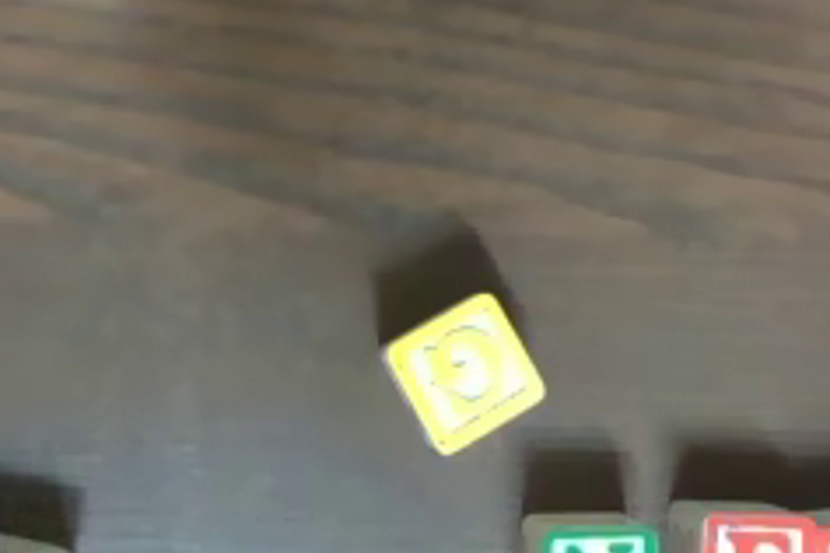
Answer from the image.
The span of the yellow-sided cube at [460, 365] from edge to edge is 1.2 inches.
